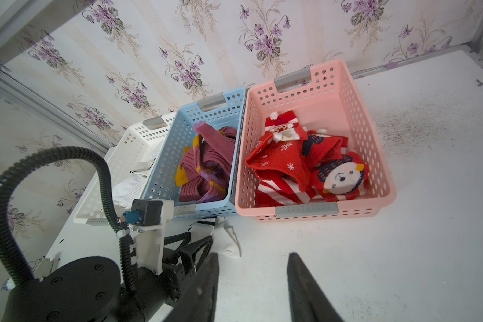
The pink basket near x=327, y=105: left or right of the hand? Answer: Right.
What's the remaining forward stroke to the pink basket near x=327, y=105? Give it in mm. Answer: 369 millimeters.
